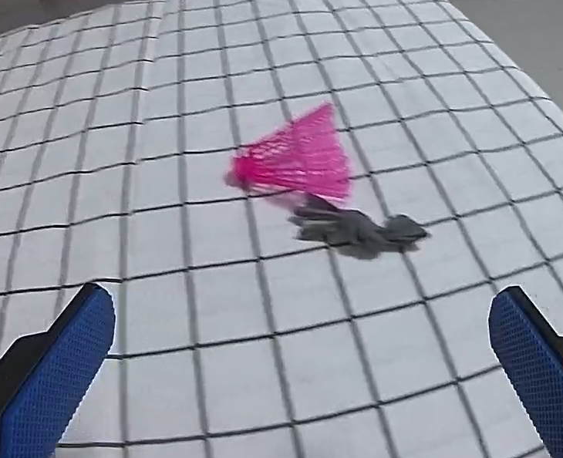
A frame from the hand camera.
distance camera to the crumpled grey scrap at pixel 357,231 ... 9.8 inches
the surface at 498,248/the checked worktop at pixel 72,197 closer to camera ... The surface at 498,248
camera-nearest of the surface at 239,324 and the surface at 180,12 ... The surface at 239,324
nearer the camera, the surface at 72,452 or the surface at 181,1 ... The surface at 72,452
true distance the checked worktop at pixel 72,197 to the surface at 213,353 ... 6.0 inches
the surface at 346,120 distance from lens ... 12.9 inches
